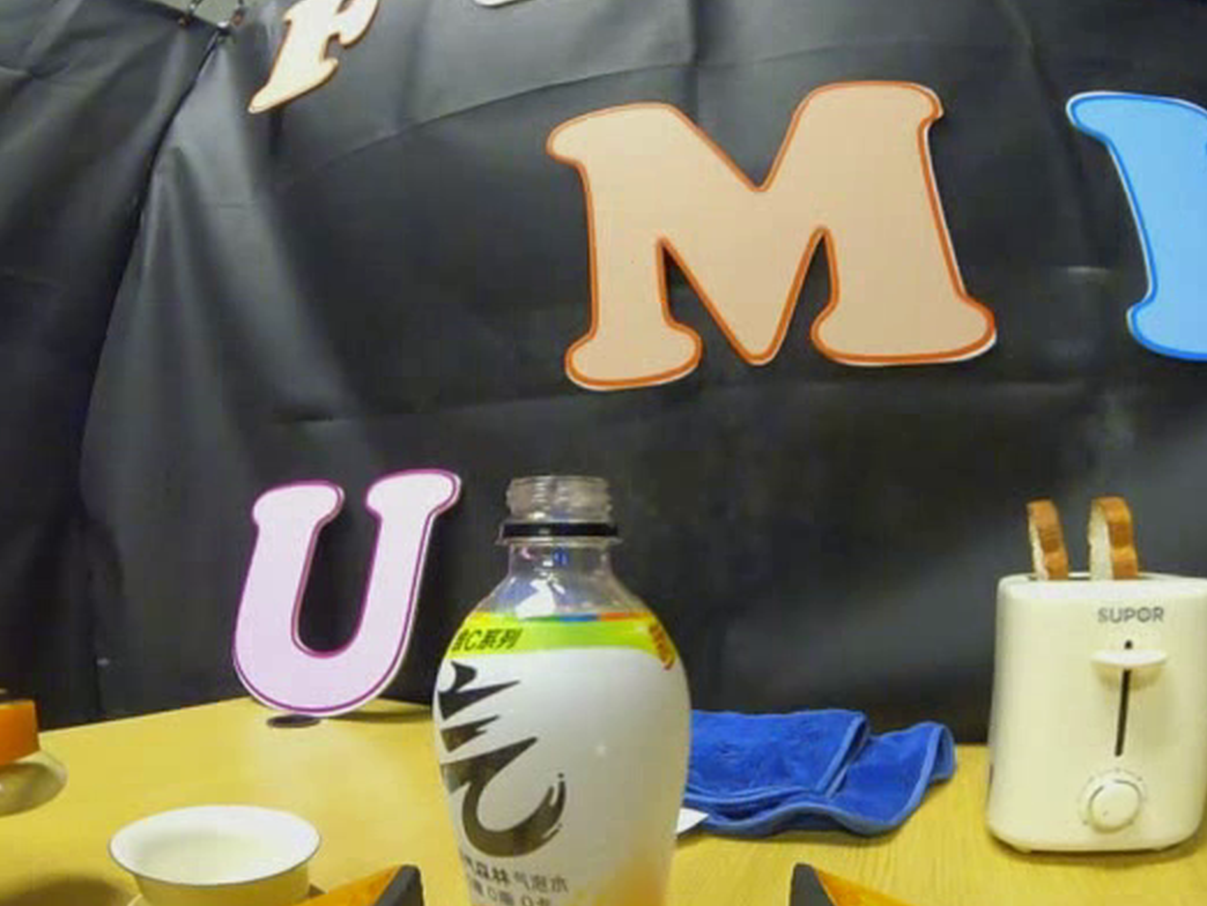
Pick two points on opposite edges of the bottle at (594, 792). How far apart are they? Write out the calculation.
Real size: about 5.7 cm
Opposite edges: (447, 792), (683, 792)
Size in pixels = 683 - 447 = 236 px
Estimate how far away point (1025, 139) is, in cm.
49.9
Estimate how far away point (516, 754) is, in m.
0.16
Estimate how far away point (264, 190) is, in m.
0.87
